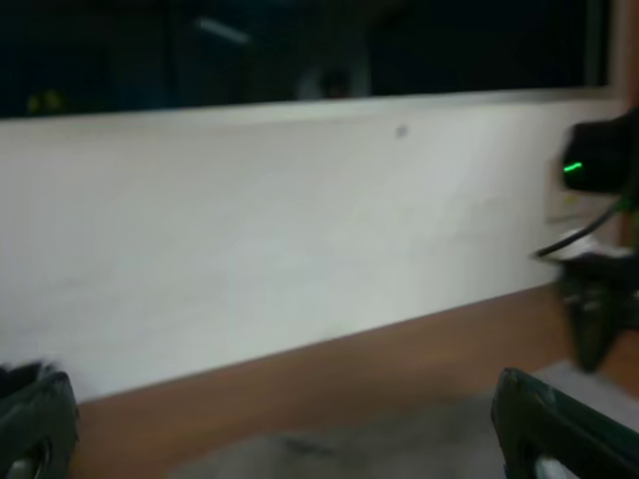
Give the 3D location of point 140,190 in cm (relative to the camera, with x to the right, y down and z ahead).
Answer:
(-24.5, -6.7, 57.3)

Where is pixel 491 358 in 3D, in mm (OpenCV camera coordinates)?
(244, 169, 631)

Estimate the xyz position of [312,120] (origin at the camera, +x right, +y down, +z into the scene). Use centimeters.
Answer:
(-1.2, -18.3, 66.6)

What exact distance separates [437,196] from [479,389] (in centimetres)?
35.4

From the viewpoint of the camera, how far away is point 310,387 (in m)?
0.578

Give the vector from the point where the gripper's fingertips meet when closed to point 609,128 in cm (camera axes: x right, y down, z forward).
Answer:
(27.2, -13.6, 31.8)

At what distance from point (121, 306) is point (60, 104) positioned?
0.935ft

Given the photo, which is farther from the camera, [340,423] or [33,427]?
[340,423]

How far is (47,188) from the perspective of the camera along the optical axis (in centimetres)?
52.5

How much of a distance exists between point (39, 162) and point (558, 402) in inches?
23.74

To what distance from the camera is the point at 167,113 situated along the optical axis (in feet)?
1.921

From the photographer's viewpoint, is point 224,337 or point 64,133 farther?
point 224,337

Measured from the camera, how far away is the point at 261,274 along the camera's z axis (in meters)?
0.665

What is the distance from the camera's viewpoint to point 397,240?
0.765m

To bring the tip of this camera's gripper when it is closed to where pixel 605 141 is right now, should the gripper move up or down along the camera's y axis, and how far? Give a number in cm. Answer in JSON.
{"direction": "up", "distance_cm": 12.3}

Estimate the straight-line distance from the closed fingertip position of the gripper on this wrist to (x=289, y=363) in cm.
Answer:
56.9

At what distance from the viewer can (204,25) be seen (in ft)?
2.021

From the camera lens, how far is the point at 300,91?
2.271ft

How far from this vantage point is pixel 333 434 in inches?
18.92

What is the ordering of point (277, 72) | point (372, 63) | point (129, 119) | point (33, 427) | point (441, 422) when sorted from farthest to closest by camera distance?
point (372, 63) > point (277, 72) > point (129, 119) > point (441, 422) > point (33, 427)

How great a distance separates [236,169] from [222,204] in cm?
5.4

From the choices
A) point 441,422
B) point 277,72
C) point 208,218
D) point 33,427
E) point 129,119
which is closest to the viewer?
point 33,427

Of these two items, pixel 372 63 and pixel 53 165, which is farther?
pixel 372 63

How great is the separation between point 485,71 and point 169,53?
0.588m

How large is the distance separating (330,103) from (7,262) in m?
0.510

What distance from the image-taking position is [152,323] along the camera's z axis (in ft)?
1.984

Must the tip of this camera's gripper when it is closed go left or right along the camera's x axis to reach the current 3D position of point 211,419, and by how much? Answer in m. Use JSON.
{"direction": "left", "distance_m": 0.124}
